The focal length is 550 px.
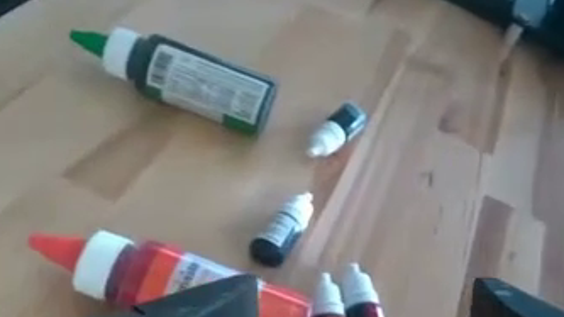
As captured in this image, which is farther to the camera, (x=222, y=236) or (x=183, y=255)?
(x=222, y=236)

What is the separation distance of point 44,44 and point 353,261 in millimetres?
223

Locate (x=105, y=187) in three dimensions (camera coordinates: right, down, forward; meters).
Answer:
(-0.088, 0.015, 0.282)

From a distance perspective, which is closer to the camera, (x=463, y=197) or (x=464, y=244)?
(x=464, y=244)

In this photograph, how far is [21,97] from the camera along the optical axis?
1.017 ft

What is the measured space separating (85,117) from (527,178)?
284 millimetres

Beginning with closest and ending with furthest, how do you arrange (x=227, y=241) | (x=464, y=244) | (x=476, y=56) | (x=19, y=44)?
1. (x=227, y=241)
2. (x=464, y=244)
3. (x=19, y=44)
4. (x=476, y=56)

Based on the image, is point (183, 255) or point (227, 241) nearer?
point (183, 255)

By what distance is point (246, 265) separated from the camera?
0.886 feet

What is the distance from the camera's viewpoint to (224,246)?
0.902ft

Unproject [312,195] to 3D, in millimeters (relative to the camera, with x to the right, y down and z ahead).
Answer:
(18, 22, 311)

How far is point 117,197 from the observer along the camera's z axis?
28.0 centimetres

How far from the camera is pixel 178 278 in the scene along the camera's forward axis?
0.220 meters

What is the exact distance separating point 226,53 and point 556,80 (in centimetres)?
28.4

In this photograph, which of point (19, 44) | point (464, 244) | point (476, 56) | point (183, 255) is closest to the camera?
point (183, 255)

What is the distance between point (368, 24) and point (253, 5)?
0.307 ft

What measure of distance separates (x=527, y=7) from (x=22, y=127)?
41.8cm

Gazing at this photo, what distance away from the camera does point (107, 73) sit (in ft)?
1.108

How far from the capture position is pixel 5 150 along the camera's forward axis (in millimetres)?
284

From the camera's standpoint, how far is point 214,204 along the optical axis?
0.955 feet

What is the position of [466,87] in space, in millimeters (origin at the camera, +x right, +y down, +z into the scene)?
(143, -55, 421)

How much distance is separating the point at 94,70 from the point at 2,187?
0.317ft

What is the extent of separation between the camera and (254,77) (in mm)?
312
